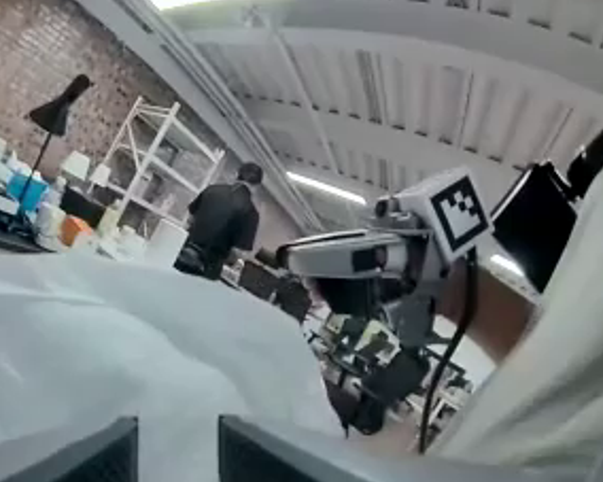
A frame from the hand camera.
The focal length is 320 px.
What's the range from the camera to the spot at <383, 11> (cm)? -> 203.1 centimetres
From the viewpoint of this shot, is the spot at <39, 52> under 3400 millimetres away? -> Yes
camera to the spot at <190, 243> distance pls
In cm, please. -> 188.0 centimetres
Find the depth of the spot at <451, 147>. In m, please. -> 3.398 metres
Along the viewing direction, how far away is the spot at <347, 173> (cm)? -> 527.1 centimetres
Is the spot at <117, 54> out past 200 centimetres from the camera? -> Yes
